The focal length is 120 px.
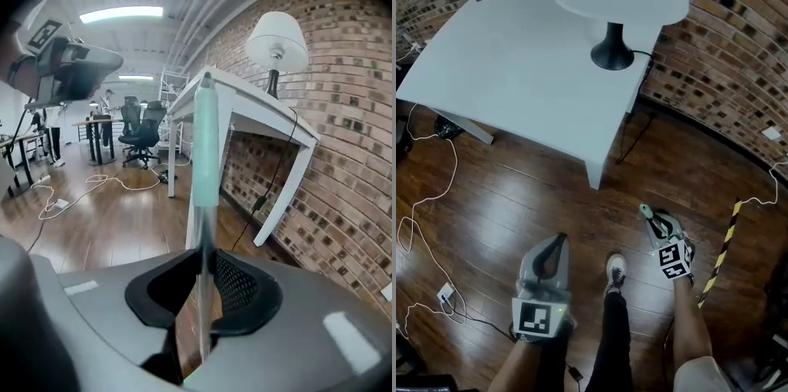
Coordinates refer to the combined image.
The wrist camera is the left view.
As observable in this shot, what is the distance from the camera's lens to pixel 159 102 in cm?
166.2

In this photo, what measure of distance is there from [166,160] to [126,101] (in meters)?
1.535

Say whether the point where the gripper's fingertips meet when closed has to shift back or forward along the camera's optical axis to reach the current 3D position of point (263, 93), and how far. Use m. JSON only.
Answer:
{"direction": "forward", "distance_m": 0.083}

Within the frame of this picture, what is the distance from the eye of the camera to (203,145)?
0.096m

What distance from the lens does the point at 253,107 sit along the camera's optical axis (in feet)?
0.693

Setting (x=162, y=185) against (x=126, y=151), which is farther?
(x=126, y=151)

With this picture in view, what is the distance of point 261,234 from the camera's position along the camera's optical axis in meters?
0.670

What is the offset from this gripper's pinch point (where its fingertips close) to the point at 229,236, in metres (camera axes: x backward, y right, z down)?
(-0.682, 0.236, 0.241)

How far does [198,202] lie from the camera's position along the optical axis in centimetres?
10.0

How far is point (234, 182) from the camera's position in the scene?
105.5 cm

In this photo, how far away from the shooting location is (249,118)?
23.2 centimetres

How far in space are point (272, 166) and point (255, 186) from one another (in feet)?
0.669

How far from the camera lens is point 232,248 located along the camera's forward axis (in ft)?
2.298

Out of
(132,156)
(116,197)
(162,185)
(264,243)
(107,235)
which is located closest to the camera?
(107,235)

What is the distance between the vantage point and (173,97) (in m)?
2.326

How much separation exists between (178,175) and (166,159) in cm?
91.2

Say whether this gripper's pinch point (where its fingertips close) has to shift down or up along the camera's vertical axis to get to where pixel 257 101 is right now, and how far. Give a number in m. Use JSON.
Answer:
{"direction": "up", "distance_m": 0.275}

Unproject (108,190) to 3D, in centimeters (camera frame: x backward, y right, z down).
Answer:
(-109.7, -94.5, -4.8)

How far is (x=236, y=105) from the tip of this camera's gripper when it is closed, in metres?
0.277

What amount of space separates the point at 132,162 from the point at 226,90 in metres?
2.201

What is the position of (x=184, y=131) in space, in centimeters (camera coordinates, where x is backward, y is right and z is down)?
(-254.8, -30.0, -154.4)

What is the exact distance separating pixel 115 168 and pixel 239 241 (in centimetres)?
198.4

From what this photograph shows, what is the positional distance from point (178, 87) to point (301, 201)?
12.130ft

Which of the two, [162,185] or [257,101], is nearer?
[257,101]

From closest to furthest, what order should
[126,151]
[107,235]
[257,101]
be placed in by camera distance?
[257,101]
[107,235]
[126,151]

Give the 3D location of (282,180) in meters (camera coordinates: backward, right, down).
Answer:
(-0.597, 0.530, -0.095)

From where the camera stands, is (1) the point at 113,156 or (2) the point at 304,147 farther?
(1) the point at 113,156
